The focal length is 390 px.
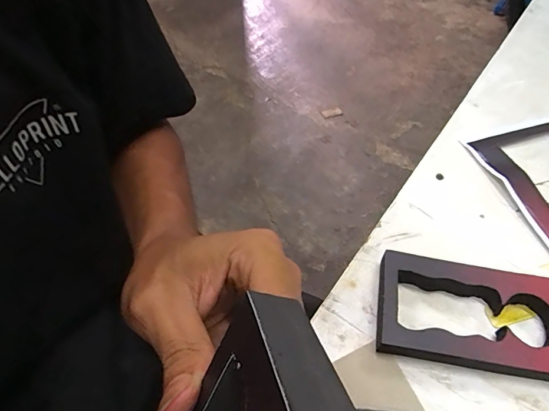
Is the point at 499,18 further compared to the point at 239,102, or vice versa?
the point at 499,18

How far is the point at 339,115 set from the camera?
1568 mm

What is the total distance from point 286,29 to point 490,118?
193.5cm

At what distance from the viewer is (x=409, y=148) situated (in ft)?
4.688

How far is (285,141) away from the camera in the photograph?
4.913 feet

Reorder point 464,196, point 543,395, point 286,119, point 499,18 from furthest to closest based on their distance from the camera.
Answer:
1. point 499,18
2. point 286,119
3. point 464,196
4. point 543,395

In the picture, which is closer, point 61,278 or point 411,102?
point 61,278

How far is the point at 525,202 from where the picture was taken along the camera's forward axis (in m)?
0.374

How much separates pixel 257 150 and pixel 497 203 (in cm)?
116.8

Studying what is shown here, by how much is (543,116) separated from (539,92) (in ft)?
0.190

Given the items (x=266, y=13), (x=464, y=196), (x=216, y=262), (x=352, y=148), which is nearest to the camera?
(x=216, y=262)

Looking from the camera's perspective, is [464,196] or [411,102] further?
[411,102]

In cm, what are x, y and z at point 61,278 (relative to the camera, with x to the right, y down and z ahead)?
(-15.0, 5.2, 30.9)

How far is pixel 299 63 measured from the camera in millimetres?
1940

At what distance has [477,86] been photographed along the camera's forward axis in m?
0.503

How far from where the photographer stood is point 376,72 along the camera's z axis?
1.801m

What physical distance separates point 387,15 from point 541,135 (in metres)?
2.093

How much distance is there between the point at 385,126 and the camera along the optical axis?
151.4cm

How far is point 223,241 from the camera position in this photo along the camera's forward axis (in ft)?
0.660

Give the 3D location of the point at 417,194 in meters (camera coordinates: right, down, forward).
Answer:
(0.154, -0.013, 0.401)

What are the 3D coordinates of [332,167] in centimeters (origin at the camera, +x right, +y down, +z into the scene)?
(21.7, -14.1, 140.0)

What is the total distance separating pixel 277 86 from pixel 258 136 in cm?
32.4

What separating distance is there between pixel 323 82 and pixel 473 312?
163.3cm
